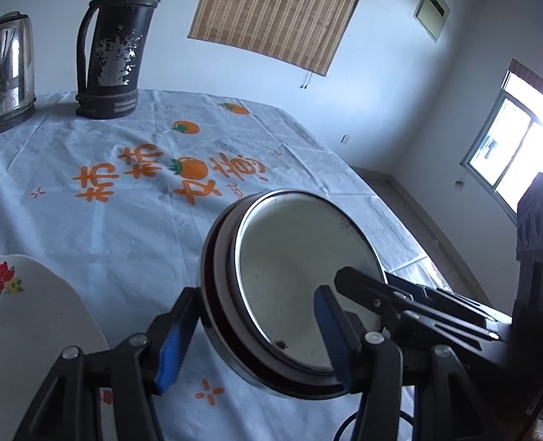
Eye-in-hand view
By my estimate, the spot at (x=178, y=144) is 357 millimetres from the camera.
The straight-line distance between the spot at (x=178, y=144) and the spot at (x=141, y=44) is 221 millimetres.
The spot at (x=435, y=174) lies at roughly 2634 millimetres from the camera.
In this photo, of the spot at (x=141, y=44) and the spot at (x=58, y=136), the more distant one is the spot at (x=141, y=44).
The spot at (x=306, y=292) is at a depth of 167 millimetres.
Between the spot at (x=130, y=47) and the spot at (x=425, y=172), the lens is nearest to the spot at (x=130, y=47).
